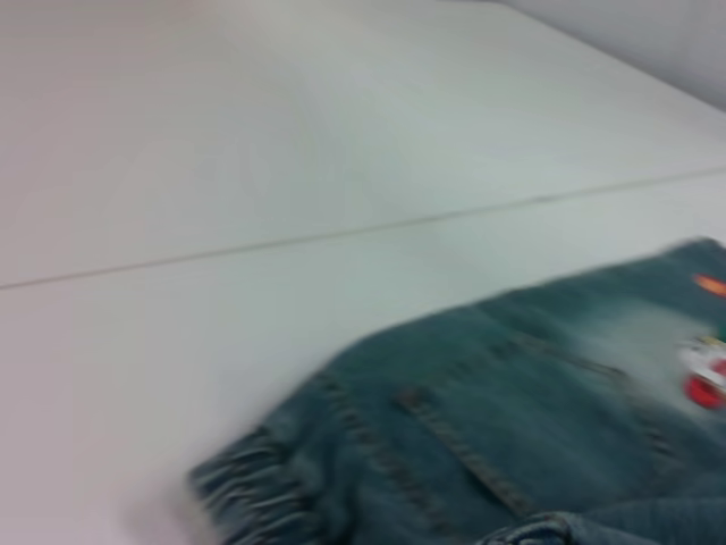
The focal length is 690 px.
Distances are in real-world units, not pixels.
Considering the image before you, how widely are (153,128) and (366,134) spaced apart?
199mm

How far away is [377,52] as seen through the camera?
0.89 meters

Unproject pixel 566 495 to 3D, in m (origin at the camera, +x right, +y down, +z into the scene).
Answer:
(0.103, 0.107, 0.341)

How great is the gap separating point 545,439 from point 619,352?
11.3cm

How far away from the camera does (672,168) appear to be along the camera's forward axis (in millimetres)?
744

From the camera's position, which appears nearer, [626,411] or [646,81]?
[626,411]

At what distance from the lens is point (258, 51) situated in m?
0.81

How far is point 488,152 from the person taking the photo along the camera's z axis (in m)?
0.69

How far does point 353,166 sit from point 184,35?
0.33 meters

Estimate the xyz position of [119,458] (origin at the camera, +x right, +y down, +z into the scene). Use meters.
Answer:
(-0.108, 0.084, 0.320)

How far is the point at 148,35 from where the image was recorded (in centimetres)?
78.1

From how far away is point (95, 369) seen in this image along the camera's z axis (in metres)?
0.36

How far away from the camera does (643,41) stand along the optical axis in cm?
105.0

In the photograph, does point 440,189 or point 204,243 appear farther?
point 440,189

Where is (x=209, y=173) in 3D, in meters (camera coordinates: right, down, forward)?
(-0.115, -0.082, 0.550)

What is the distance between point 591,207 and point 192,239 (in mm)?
364

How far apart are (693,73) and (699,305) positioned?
0.62 metres

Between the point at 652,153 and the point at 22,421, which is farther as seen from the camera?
the point at 652,153

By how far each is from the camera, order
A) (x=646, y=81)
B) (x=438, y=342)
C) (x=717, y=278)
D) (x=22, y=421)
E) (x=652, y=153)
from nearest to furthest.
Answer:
(x=22, y=421) → (x=438, y=342) → (x=717, y=278) → (x=652, y=153) → (x=646, y=81)

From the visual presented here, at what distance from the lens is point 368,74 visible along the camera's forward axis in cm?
81.3

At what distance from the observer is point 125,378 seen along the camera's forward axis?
359 millimetres

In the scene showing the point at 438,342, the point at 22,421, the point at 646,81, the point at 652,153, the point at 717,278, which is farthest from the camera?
the point at 646,81

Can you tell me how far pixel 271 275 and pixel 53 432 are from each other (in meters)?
0.17
